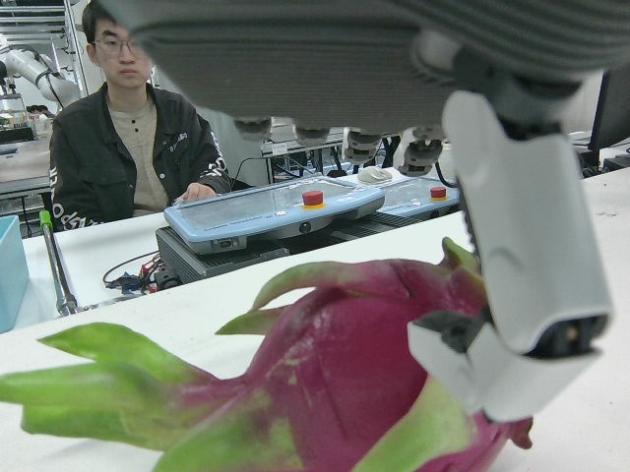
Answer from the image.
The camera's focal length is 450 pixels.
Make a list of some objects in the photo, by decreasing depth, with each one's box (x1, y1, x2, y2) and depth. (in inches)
1. light blue bin: [0, 215, 29, 332], 25.0 in
2. pink dragon fruit: [0, 239, 532, 472], 5.8 in

